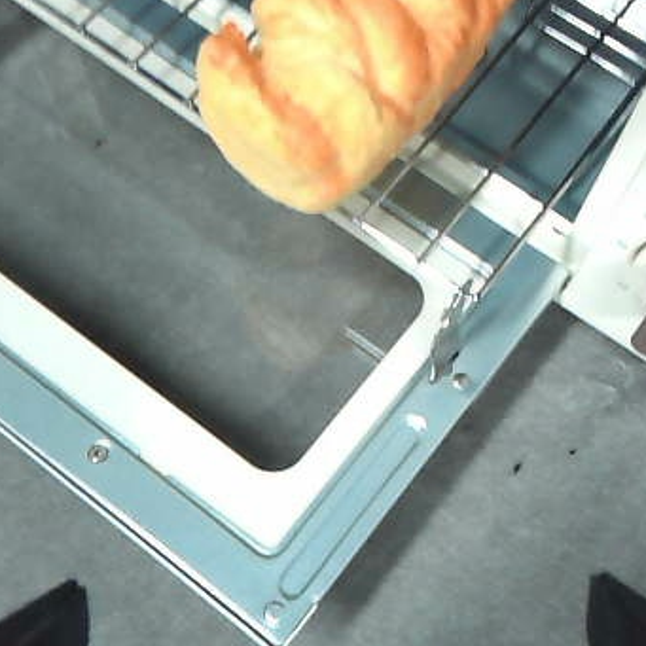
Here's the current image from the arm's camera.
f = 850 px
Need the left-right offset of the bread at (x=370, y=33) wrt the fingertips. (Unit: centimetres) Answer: right 0.8
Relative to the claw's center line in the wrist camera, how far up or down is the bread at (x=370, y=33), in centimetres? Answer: up 8.1
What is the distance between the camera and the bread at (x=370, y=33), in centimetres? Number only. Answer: 23.2
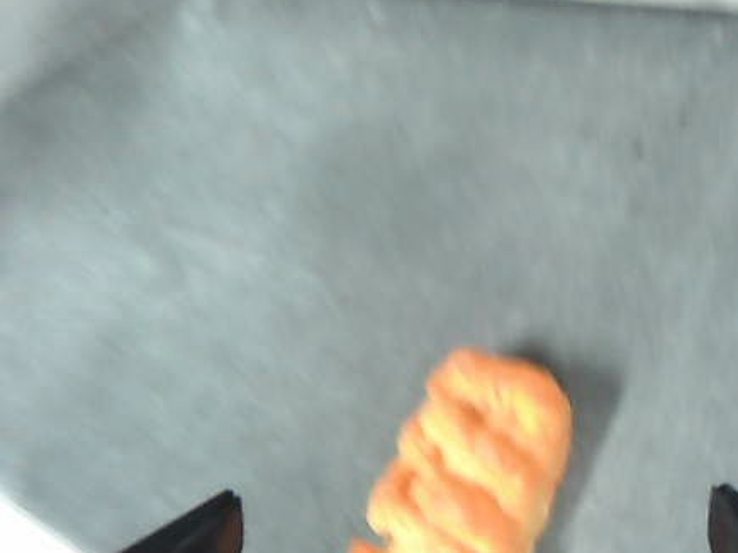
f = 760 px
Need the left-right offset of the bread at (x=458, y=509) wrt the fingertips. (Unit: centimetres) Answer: left 0.6
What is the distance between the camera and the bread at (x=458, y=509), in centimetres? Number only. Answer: 25.4
